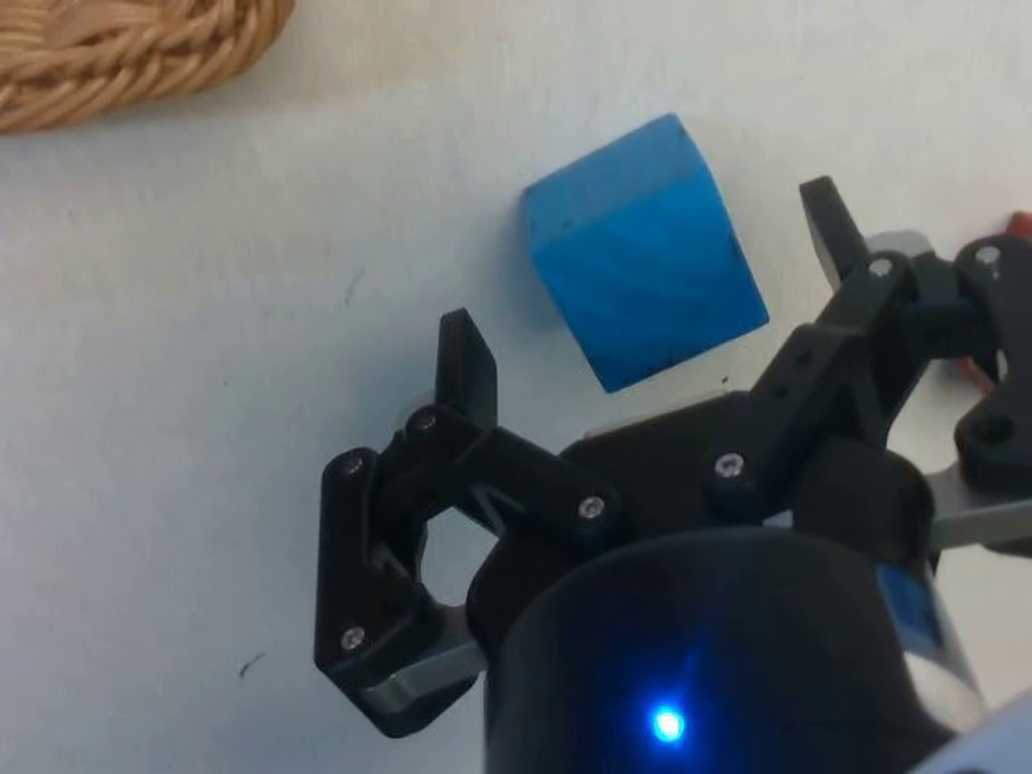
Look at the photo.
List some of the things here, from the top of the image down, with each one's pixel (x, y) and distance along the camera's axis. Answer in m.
wicker basket: [63, 62]; 0.210 m
blue cube: [634, 242]; 0.246 m

